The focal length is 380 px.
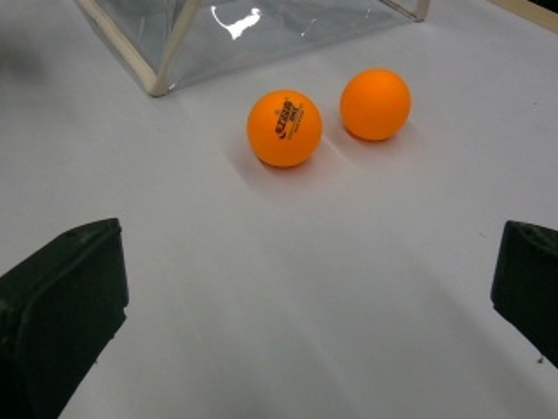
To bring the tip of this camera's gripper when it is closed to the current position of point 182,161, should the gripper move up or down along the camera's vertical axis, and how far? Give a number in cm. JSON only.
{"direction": "up", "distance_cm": 3.3}

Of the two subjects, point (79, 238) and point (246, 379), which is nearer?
point (79, 238)

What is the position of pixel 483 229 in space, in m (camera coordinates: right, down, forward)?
(0.102, 0.010, 0.189)

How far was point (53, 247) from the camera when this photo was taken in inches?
2.82

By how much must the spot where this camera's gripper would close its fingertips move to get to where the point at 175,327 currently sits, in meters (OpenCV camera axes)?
(-0.049, 0.040, 0.038)

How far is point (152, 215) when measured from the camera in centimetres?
18.5

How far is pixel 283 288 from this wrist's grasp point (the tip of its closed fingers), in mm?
58

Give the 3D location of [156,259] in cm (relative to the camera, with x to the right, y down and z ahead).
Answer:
(-5.5, 2.2, 17.0)

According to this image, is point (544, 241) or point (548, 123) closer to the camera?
point (544, 241)

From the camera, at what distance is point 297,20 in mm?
319

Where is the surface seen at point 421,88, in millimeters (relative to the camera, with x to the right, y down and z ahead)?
(99, -85, 265)

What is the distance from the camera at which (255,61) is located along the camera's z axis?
275mm

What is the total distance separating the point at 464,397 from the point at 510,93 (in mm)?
218

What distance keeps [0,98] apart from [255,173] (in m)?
0.172

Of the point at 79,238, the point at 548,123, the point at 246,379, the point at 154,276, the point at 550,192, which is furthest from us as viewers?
the point at 548,123

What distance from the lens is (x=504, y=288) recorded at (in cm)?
8.6

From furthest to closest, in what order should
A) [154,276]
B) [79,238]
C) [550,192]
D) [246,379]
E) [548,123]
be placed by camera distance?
[548,123] → [550,192] → [154,276] → [246,379] → [79,238]

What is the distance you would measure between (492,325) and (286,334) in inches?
3.38

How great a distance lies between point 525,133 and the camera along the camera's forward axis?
23.9 centimetres

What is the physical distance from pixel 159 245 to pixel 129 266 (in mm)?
16

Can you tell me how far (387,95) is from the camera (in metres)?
0.203

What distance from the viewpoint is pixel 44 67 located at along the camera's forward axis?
259 millimetres

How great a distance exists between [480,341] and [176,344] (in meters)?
0.121

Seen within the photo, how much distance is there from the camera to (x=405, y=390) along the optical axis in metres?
0.140

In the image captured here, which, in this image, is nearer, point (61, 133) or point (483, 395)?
point (483, 395)

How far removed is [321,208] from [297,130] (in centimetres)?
4.1

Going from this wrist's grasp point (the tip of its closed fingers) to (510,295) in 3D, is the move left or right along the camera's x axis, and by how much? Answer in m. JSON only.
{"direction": "right", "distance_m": 0.044}
